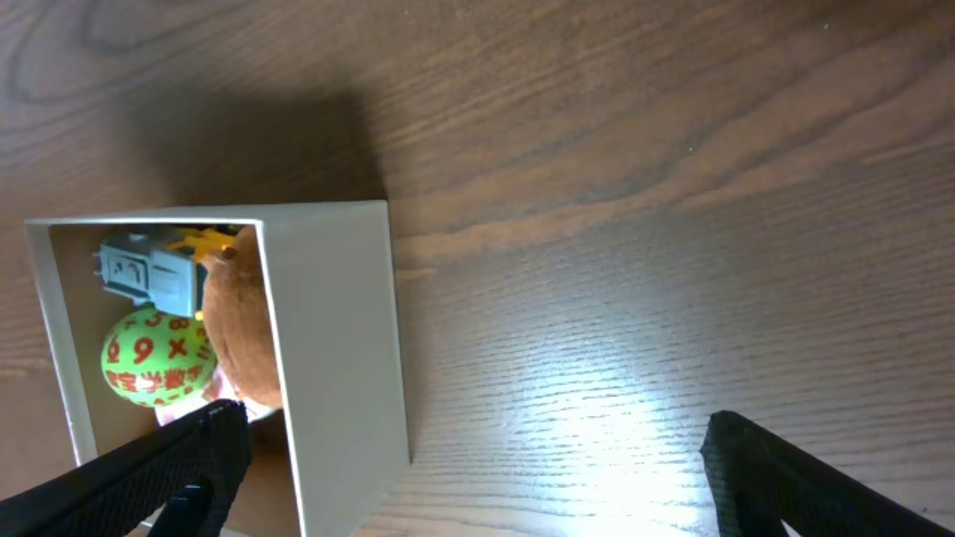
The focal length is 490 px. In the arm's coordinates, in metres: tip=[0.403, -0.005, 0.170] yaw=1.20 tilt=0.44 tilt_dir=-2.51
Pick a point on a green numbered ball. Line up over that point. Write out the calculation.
Green numbered ball: pixel (157, 351)
Going straight down, the gripper lands at: (598, 270)
Gap right in the image ~ -0.247 m
Gap up in the image ~ -0.057 m
Image right, in the arm's axes = (cos(yaw), sin(yaw)) = (cos(1.20), sin(1.20)) = (0.362, 0.932)
Image up, in the arm's axes = (-sin(yaw), cos(yaw)) = (-0.932, 0.362)
Move = gap right * image right + gap up * image up = -0.247 * (0.362, 0.932) + (-0.057) * (-0.932, 0.362) = (-0.036, -0.251) m
New position = tip + move = (0.403, -0.005) + (-0.036, -0.251) = (0.367, -0.256) m
Length of the move = sqrt((-0.036)**2 + (-0.251)**2) = 0.254 m
Lined up before moving (within 0.02 m)? 0.254 >= 0.02, so no
